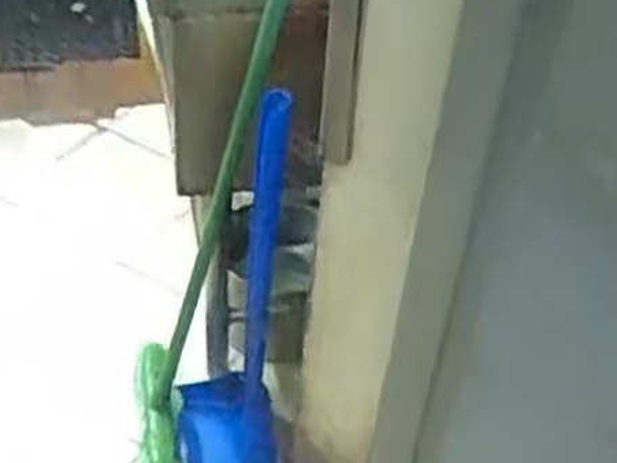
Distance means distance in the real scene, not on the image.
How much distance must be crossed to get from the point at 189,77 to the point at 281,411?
2.104 feet

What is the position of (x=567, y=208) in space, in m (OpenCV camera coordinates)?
(0.271, -0.022, 1.179)

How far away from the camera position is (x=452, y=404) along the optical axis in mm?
1303

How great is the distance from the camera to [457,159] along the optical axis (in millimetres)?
1134

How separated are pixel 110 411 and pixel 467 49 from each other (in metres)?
0.980

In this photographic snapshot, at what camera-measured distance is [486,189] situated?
1.163 m

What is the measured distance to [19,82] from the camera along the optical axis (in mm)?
2327

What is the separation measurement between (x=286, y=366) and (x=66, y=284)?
1.552 ft

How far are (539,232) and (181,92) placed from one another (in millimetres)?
480

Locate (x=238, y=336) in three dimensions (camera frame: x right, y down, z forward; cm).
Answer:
(-10.9, 16.5, 171.1)

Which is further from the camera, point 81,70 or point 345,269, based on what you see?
point 81,70

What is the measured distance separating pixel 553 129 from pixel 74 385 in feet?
3.157

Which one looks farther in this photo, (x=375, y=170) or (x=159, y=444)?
(x=159, y=444)

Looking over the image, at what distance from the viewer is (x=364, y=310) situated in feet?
4.277

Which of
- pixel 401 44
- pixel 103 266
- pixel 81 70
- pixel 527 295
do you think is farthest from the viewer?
pixel 81 70

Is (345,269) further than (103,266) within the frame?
No

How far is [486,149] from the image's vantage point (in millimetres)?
1131

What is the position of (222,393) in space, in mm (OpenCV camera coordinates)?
(-137, 258, 1726)

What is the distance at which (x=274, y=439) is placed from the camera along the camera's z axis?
68.06 inches

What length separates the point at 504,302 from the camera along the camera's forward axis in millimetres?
1247

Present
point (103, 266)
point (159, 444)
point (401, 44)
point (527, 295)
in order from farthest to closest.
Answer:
point (103, 266) > point (159, 444) > point (527, 295) > point (401, 44)

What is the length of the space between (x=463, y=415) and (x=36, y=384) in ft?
2.562

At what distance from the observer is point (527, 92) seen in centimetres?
107.7
